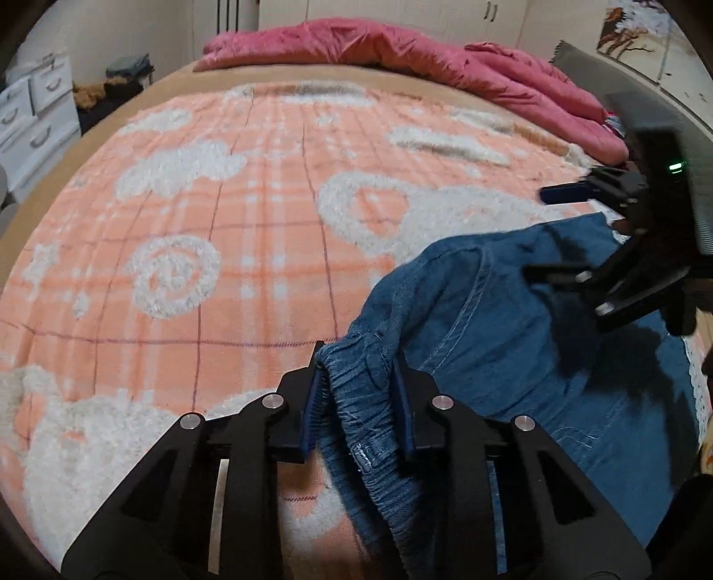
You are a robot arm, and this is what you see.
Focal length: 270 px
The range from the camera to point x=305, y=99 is 13.5 inches.
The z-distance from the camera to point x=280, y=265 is 6.3 inches.
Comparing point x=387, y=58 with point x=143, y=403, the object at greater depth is point x=387, y=58.
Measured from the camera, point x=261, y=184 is 8.0 inches away.
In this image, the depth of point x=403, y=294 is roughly 5.2 inches.
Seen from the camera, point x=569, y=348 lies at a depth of 5.2 inches.
